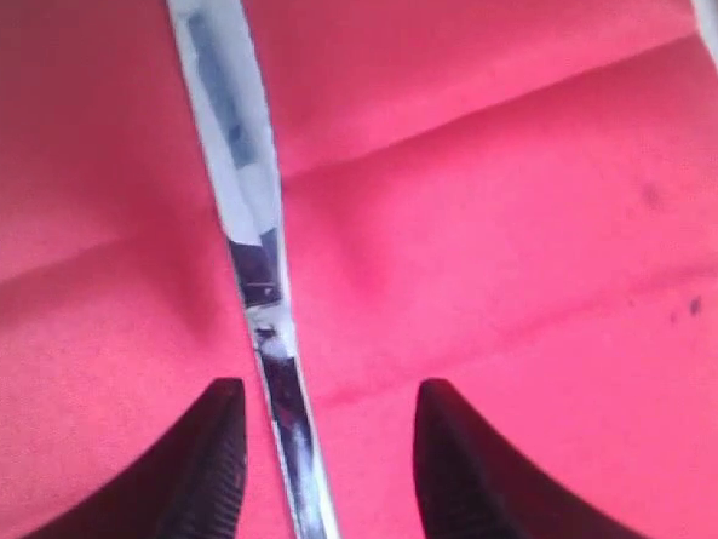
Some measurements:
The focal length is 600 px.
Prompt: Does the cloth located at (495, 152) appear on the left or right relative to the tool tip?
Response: right

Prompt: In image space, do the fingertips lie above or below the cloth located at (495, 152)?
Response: below

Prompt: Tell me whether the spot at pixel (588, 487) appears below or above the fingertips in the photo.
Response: below

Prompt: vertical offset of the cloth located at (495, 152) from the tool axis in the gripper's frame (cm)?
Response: up: 4.6cm

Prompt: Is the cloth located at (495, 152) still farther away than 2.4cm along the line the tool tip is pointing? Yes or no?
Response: yes

